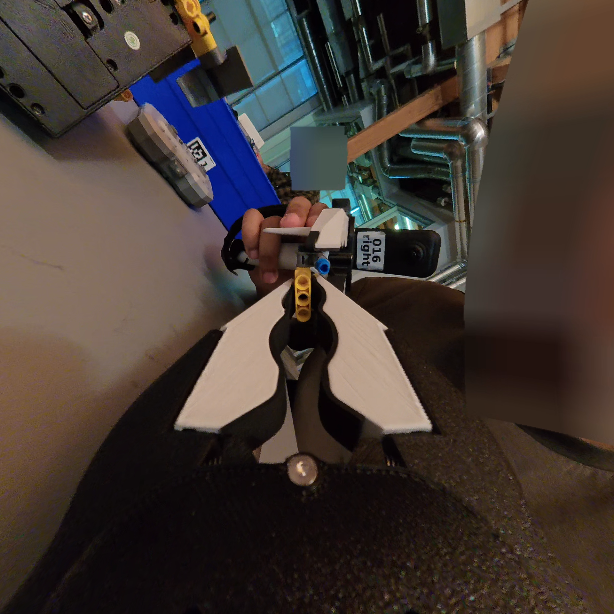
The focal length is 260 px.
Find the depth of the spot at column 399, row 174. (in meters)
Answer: 3.667 meters
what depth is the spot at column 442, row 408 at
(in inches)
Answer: 2.7 inches
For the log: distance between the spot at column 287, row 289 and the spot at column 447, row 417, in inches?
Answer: 3.2 inches
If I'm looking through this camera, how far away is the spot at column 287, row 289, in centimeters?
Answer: 12.1 centimeters
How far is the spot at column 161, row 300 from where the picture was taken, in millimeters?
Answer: 180 millimeters
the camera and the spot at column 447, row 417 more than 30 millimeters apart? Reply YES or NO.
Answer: YES
